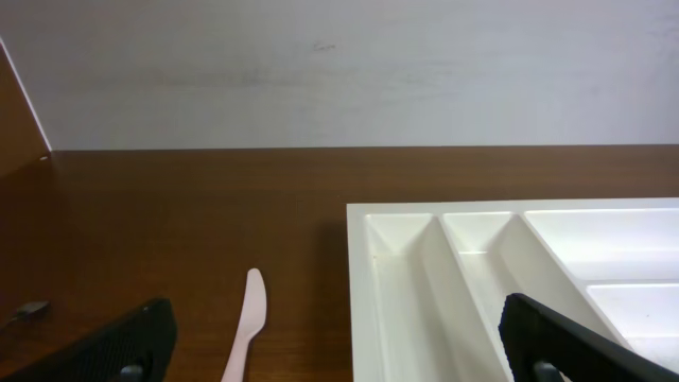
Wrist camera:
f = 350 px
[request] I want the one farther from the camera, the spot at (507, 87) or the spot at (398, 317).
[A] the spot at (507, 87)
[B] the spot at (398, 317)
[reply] A
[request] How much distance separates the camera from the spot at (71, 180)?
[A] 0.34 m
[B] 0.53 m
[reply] B
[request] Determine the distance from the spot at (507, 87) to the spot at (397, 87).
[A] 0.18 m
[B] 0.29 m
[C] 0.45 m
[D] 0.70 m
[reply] A
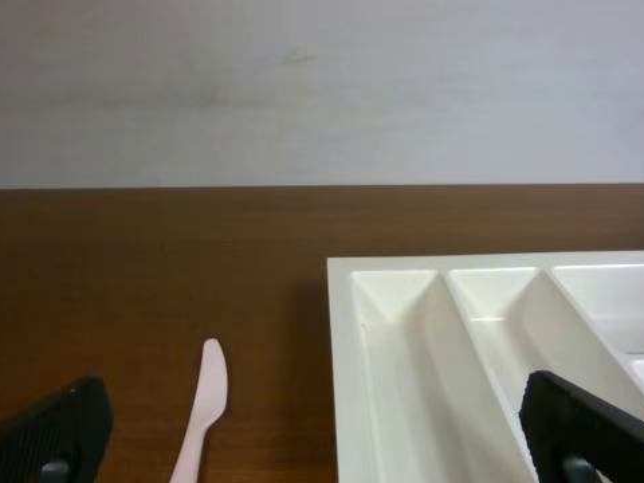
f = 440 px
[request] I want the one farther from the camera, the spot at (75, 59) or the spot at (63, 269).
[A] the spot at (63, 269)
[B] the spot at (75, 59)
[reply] B
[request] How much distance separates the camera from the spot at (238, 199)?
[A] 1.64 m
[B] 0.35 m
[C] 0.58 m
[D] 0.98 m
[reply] C
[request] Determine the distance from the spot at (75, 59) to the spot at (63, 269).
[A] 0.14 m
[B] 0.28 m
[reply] B
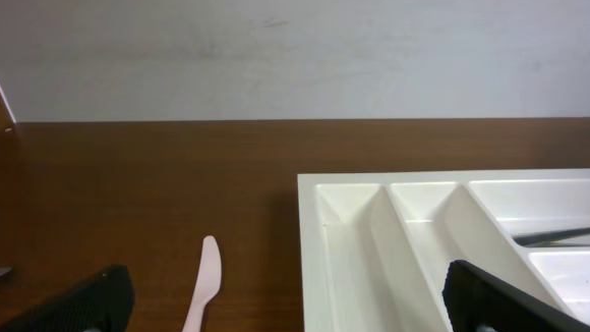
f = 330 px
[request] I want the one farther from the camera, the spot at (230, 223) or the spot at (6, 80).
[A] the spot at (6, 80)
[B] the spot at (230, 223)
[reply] A
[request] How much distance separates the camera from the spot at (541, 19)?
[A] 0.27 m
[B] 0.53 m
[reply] B
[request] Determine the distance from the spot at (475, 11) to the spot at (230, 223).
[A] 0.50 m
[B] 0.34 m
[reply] A
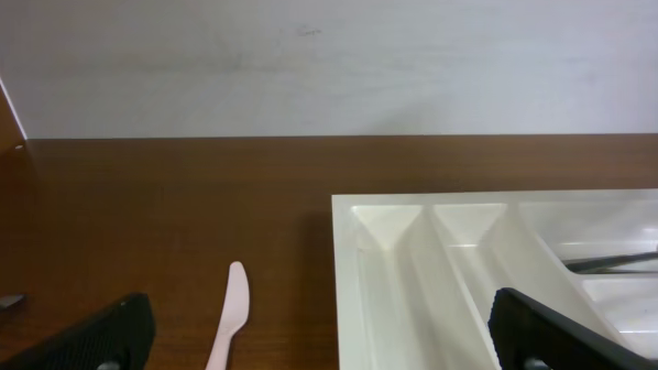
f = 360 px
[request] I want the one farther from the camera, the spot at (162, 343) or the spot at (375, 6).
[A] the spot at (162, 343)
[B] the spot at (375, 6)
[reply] B
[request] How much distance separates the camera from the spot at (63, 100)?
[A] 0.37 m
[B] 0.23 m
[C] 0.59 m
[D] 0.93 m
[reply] C
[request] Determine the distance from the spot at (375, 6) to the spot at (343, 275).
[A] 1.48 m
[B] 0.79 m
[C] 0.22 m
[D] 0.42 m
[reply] D
